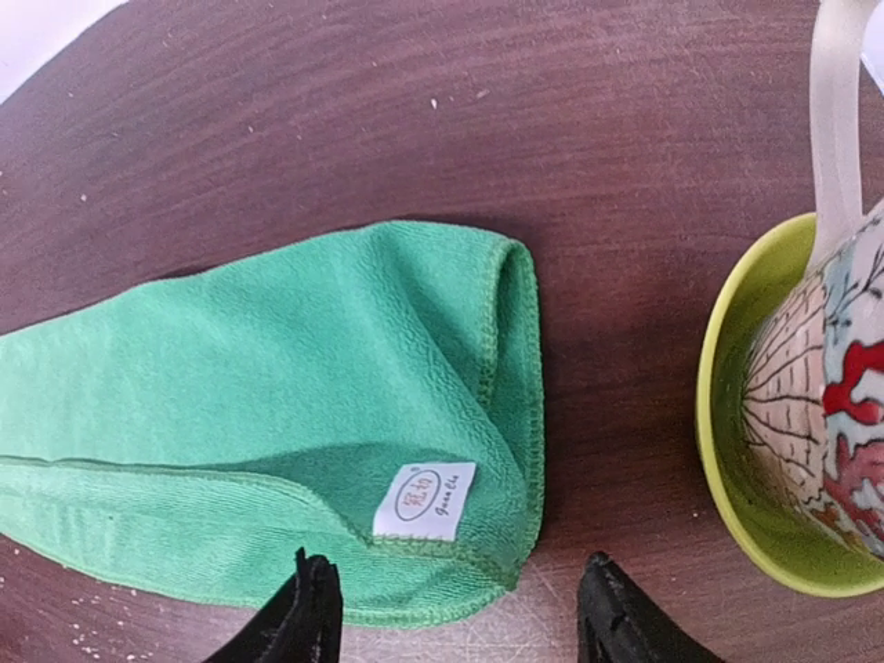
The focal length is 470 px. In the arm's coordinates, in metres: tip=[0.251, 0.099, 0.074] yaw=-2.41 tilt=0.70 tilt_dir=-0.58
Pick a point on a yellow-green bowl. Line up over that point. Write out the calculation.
Yellow-green bowl: pixel (793, 551)
Going straight down, the gripper lands at: (475, 557)
Gap right in the picture ≈ 0.092 m
Gap up in the picture ≈ -0.009 m
Picture right, in the arm's axes = (cos(yaw), sin(yaw)) = (cos(-2.41), sin(-2.41)) = (-0.744, -0.668)
Picture up, in the arm's axes = (-sin(yaw), cos(yaw)) = (0.668, -0.744)
Move = gap right · picture right + gap up · picture up = 0.092 · (-0.744, -0.668) + (-0.009) · (0.668, -0.744) = (-0.074, -0.055) m
New position = tip + move = (0.251, 0.099) + (-0.074, -0.055) = (0.177, 0.044) m
Length of the move = √((-0.074)² + (-0.055)²) = 0.092 m
Already lined up (within 0.02 m)? 0.092 ≥ 0.02, so no
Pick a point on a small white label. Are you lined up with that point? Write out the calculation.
Small white label: pixel (421, 507)
Going straight down, the gripper lands at: (475, 557)
Gap right in the picture ≈ -0.016 m
Gap up in the picture ≈ 0.013 m
Picture right, in the arm's axes = (cos(yaw), sin(yaw)) = (cos(-2.41), sin(-2.41)) = (-0.744, -0.668)
Picture up, in the arm's axes = (-sin(yaw), cos(yaw)) = (0.668, -0.744)
Move = gap right · picture right + gap up · picture up = -0.016 · (-0.744, -0.668) + 0.013 · (0.668, -0.744) = (0.021, 0.001) m
New position = tip + move = (0.251, 0.099) + (0.021, 0.001) = (0.272, 0.100) m
Length of the move = √(0.021² + 0.001²) = 0.021 m
Lined up (within 0.02 m)? 0.021 ≥ 0.02, so no
